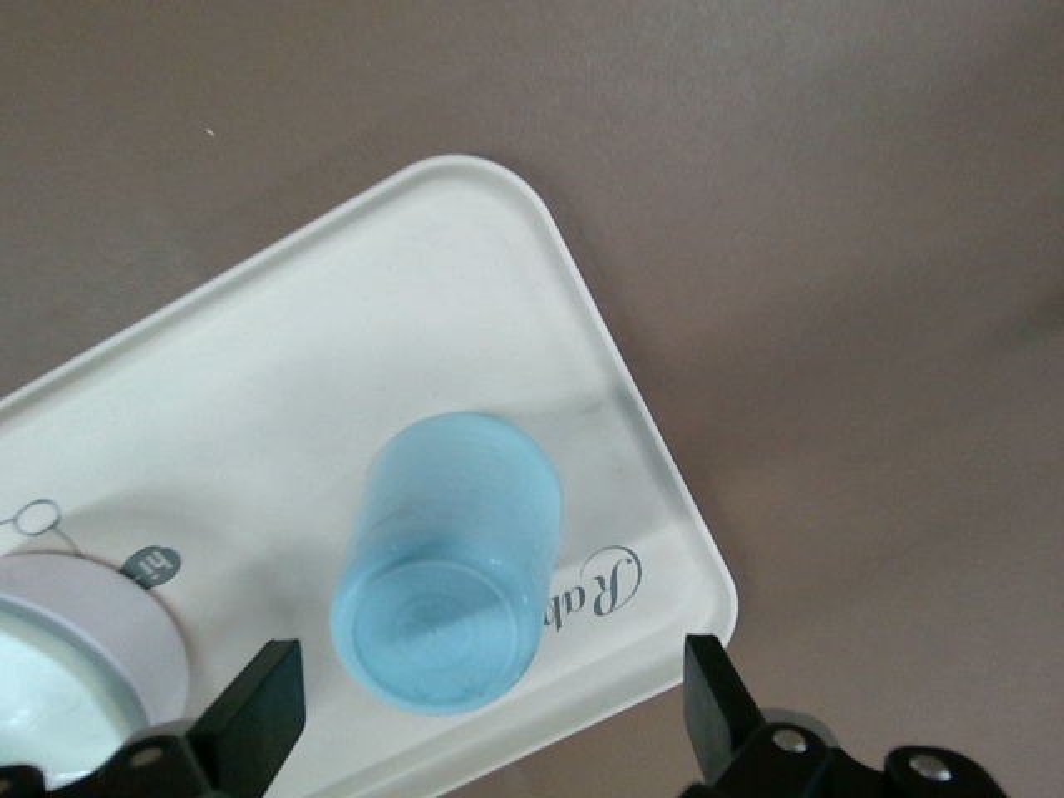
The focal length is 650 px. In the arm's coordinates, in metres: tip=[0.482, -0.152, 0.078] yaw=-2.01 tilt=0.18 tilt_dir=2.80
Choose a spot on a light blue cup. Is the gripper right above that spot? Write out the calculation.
Light blue cup: at (444, 567)
Where the gripper would land: (496, 649)
Gap right in the picture ≈ -0.011 m
Gap up in the picture ≈ 0.027 m
Picture right, in the arm's axes = (cos(yaw), sin(yaw)) = (cos(-2.01), sin(-2.01)) = (-0.425, -0.905)
Picture up, in the arm's axes = (-sin(yaw), cos(yaw)) = (0.905, -0.425)
Move = gap right × picture right + gap up × picture up = -0.011 × (-0.425, -0.905) + 0.027 × (0.905, -0.425) = (0.029, -0.002) m
Goal = tip + move = (0.482, -0.152) + (0.029, -0.002) = (0.511, -0.154) m
Length of the move = √(0.029² + (-0.002)²) = 0.029 m
Lined up (within 0.02 m)? 0.029 ≥ 0.02, so no
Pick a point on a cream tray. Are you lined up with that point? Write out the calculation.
Cream tray: at (418, 301)
Where the gripper would land: (496, 649)
Gap right in the picture ≈ -0.028 m
Gap up in the picture ≈ 0.080 m
Picture right, in the arm's axes = (cos(yaw), sin(yaw)) = (cos(-2.01), sin(-2.01)) = (-0.425, -0.905)
Picture up, in the arm's axes = (-sin(yaw), cos(yaw)) = (0.905, -0.425)
Move = gap right × picture right + gap up × picture up = -0.028 × (-0.425, -0.905) + 0.080 × (0.905, -0.425) = (0.084, -0.009) m
Goal = tip + move = (0.482, -0.152) + (0.084, -0.009) = (0.566, -0.161) m
Length of the move = √(0.084² + (-0.009)²) = 0.084 m
Lined up (within 0.02 m)? 0.084 ≥ 0.02, so no
